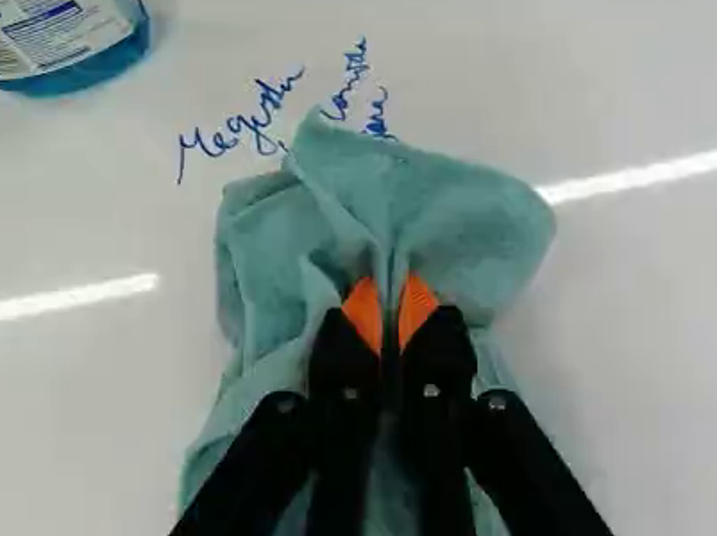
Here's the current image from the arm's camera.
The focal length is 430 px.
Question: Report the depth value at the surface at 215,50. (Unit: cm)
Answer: About 29.6 centimeters.

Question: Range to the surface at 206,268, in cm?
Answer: Looks like 24.4 centimeters.

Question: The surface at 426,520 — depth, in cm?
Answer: I'd estimate 10.0 centimeters.

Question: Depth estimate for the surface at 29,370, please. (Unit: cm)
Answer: Estimated at 23.6 centimeters.

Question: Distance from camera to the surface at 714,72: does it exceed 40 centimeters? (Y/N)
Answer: N

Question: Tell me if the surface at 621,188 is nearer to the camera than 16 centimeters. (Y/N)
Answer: N

